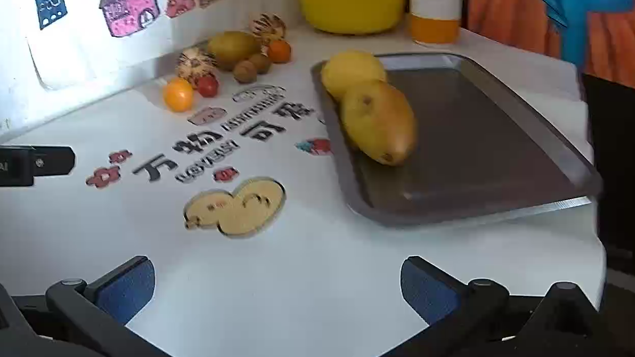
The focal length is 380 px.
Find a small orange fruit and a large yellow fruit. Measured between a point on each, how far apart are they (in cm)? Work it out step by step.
Small orange fruit: pixel (177, 93), depth ≈ 37.9 cm
Large yellow fruit: pixel (376, 114), depth ≈ 26.2 cm
Offset in the image plane ≈ 17.8 cm
Depth offset = 37.9 - 26.2 = 11.7 cm
Distance = sqrt(offset in the image plane^2 + depth offset^2) = sqrt(17.8^2 + 11.7^2) = 21.3 cm
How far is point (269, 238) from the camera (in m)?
0.227
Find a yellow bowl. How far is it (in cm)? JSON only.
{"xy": [339, 5], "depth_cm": 53.4}
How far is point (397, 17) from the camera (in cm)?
56.7
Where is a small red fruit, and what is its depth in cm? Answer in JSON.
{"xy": [209, 86], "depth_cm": 41.4}
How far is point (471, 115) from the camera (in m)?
0.334
